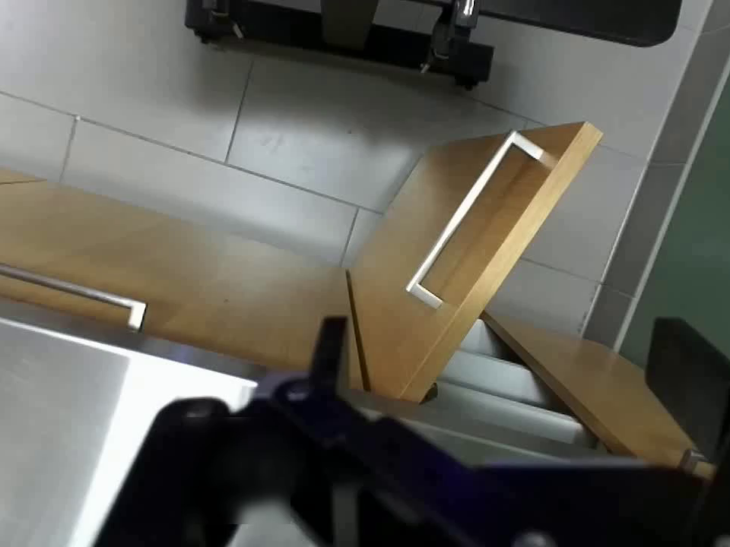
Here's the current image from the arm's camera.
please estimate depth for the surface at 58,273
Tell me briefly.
About 58.7 centimeters from the camera.

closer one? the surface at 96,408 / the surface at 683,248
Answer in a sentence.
The surface at 96,408 is in front.

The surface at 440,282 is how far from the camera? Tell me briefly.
Looks like 53.2 centimeters.

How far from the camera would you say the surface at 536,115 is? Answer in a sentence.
The depth is 122.1 centimeters.

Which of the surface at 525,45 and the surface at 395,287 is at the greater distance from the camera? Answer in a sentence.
My answer is the surface at 525,45.

